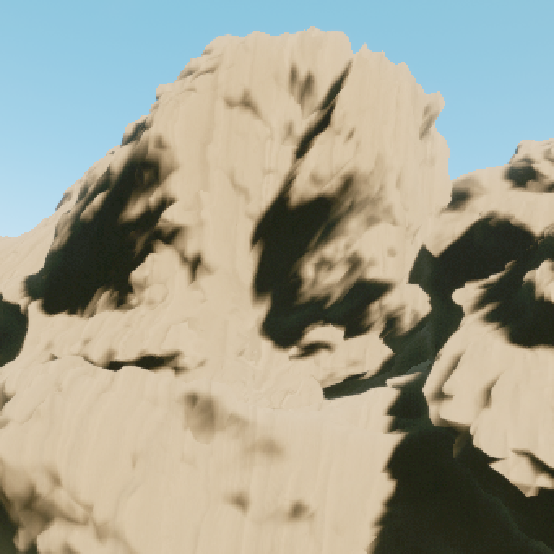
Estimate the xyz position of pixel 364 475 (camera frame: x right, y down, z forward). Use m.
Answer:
(3.94, 9.08, 23.27)

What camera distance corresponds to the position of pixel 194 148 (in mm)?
28351

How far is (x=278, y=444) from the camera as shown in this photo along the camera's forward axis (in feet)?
73.0

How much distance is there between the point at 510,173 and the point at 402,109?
18.7 meters

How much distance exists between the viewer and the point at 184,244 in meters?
27.8

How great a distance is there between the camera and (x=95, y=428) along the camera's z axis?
820 inches

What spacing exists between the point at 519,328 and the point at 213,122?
1922 cm

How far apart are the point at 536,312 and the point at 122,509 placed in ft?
74.6

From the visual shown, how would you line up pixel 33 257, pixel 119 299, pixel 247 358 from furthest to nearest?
pixel 33 257, pixel 247 358, pixel 119 299

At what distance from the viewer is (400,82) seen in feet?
112

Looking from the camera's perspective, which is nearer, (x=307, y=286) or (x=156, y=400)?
(x=156, y=400)

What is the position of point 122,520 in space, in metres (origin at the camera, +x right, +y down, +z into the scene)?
(-6.24, 9.86, 19.12)

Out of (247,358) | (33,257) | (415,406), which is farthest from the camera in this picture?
(33,257)

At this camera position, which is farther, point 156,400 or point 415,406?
point 415,406

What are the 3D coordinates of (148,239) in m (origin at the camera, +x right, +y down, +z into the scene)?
(-7.08, -1.91, 28.31)

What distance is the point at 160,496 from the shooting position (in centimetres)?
2032

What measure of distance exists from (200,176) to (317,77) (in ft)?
30.7

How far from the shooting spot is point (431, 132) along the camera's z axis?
45.7m

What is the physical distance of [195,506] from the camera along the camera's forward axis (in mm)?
21429

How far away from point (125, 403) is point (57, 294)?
1204 centimetres

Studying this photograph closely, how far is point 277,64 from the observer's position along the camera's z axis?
101 feet

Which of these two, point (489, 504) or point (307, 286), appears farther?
point (307, 286)

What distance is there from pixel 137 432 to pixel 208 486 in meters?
4.03
